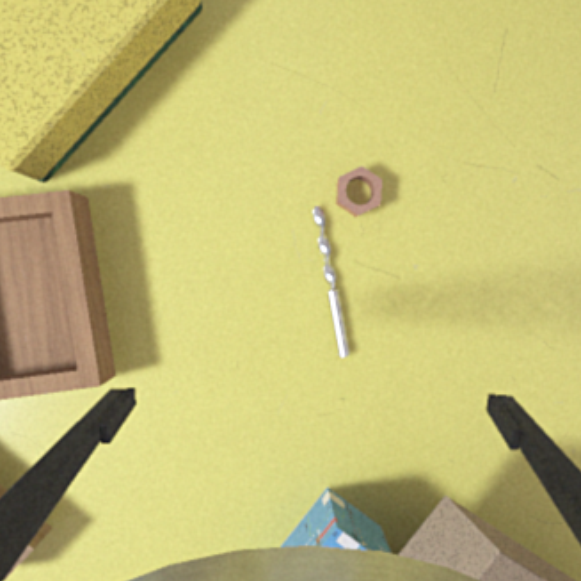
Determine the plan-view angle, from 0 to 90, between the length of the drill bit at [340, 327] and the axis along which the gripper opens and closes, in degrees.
78
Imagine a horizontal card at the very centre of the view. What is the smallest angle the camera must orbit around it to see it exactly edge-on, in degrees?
88
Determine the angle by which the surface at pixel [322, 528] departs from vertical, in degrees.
1
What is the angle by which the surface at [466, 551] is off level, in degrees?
67
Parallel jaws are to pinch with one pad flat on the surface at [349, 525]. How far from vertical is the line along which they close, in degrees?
89
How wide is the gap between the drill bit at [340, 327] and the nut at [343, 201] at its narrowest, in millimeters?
7
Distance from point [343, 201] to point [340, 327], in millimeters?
57
